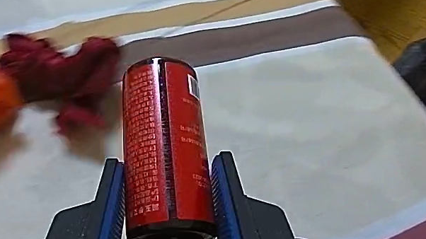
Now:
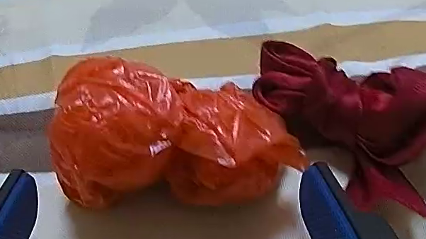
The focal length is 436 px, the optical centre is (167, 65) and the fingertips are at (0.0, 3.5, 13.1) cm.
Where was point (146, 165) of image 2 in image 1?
out of view
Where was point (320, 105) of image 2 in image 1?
[34, 67]
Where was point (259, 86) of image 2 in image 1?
out of view
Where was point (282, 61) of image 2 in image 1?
[16, 44]
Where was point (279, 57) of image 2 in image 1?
[15, 43]
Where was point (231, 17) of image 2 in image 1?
[7, 26]
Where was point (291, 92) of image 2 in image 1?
[19, 62]
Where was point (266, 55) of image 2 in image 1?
[8, 43]
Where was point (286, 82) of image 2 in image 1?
[15, 57]
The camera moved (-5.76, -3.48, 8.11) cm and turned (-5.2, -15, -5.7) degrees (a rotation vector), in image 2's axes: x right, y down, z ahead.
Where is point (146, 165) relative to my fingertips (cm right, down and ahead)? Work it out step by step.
Match in image 1: out of view, so can't triangulate
Depth by eye ≈ 11.3 cm
Right of the camera = (x - centre x) × depth / focal length = (146 - 167) × 11.3 / 436 = -0.5 cm
Down from the camera = (y - centre y) × depth / focal length = (165 - 65) × 11.3 / 436 = 2.6 cm
From the fingertips = (right, down, depth) - fingertips = (-0.5, 2.6, 11.3) - (0.0, 3.5, 13.1) = (-0.5, -0.9, -1.8) cm
Between the fingers? maybe
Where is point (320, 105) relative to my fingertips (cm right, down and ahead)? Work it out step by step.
Match in image 1: (34, 67)
Lens distortion: too large to triangulate
Depth by eye ≈ 13.7 cm
Right of the camera ≈ 5.1 cm
Down from the camera ≈ 1.3 cm
From the fingertips = (right, down, depth) - fingertips = (5.1, 1.3, 13.7) - (0.0, 3.5, 13.1) = (5.1, -2.2, 0.6) cm
Between the fingers? no
